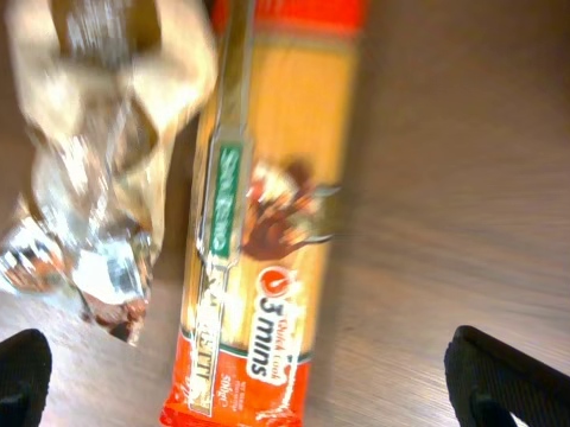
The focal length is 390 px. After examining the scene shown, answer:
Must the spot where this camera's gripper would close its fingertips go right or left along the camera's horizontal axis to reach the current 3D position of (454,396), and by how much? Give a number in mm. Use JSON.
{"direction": "right", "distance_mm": 49}

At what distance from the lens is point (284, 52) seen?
0.629 feet

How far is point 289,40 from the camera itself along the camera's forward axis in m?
0.19

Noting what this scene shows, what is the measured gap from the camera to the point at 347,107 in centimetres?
21.1

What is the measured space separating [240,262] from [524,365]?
158mm

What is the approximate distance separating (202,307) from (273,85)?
0.13 meters

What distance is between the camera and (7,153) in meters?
0.26

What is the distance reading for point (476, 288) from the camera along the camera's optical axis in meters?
0.24

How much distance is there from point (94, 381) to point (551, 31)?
366 millimetres

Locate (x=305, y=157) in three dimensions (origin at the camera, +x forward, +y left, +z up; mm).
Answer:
(203, -10, 29)

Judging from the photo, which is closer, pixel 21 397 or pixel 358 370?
pixel 21 397

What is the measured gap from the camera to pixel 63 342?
0.28 metres

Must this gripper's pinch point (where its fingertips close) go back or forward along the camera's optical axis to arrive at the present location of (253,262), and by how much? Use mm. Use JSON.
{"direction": "forward", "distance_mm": 121}

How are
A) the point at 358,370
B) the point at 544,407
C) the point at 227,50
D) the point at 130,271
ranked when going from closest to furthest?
the point at 544,407 < the point at 227,50 < the point at 130,271 < the point at 358,370

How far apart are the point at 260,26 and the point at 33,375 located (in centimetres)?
17.4

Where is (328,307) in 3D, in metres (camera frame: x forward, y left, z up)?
(0.249, -0.027, -0.060)

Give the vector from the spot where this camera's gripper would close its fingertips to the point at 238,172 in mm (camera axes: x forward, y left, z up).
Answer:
(113, 19, 56)

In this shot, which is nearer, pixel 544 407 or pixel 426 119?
pixel 544 407

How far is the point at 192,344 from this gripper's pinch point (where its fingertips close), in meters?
0.15

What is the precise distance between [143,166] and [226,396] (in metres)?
0.15

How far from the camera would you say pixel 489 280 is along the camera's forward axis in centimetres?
23.5

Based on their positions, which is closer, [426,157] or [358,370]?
[426,157]

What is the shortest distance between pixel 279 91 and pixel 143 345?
0.20 metres

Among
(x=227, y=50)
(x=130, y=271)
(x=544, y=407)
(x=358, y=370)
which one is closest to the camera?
(x=544, y=407)

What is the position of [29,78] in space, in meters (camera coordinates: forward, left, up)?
(0.211, 0.147, 0.078)

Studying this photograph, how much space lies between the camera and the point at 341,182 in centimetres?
23.4

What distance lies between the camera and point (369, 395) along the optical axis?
0.26 m
